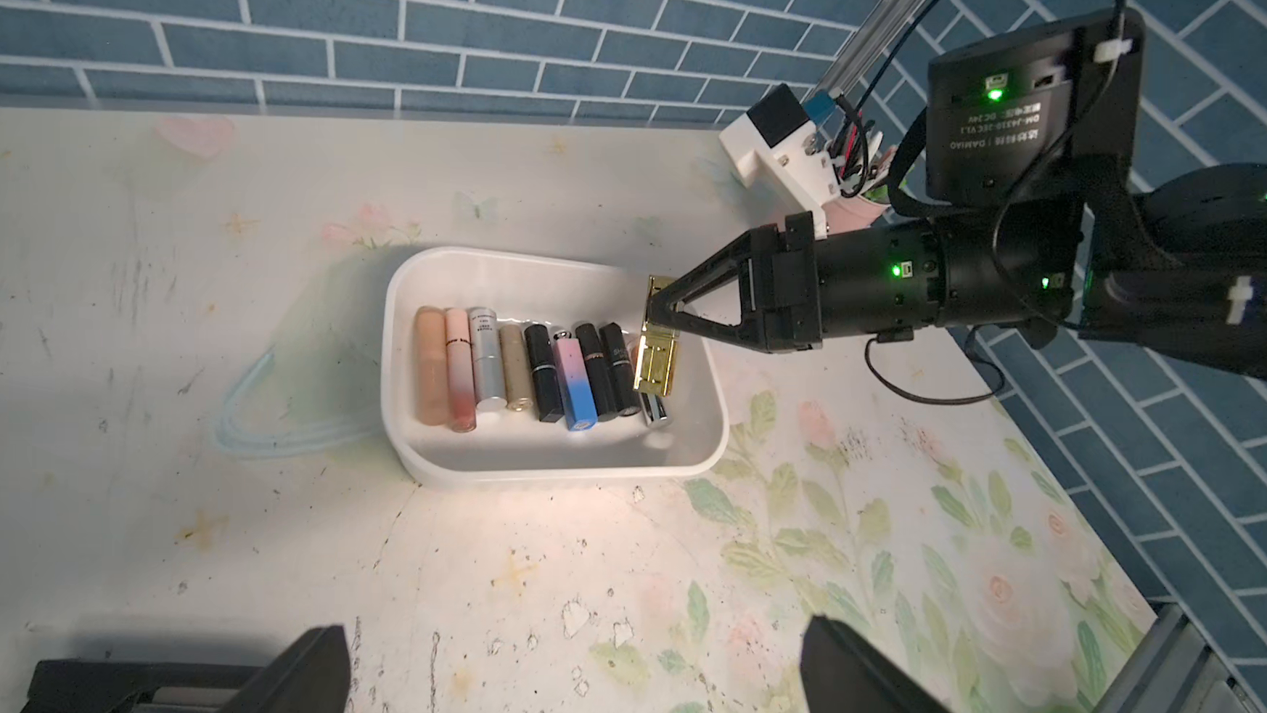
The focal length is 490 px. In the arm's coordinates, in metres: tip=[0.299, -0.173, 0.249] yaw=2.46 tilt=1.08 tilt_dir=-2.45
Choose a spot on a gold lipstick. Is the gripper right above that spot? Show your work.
Gold lipstick: at (657, 360)
Spot straight below the gripper: (430, 671)
Error right in the image ≈ 0.114 m
Error up in the image ≈ 0.167 m
Image right, in the arm's axes = (cos(yaw), sin(yaw)) = (cos(2.46), sin(2.46)) = (-0.777, 0.630)
Image up, in the arm's axes = (-sin(yaw), cos(yaw)) = (-0.630, -0.777)
Move = error right × image right + error up × image up = 0.114 × (-0.777, 0.630) + 0.167 × (-0.630, -0.777) = (-0.194, -0.058) m
Goal = tip + move = (0.299, -0.173) + (-0.194, -0.058) = (0.105, -0.231) m
Length of the move = √((-0.194)² + (-0.058)²) = 0.202 m
Lined up (within 0.02 m)? 0.202 ≥ 0.02, so no
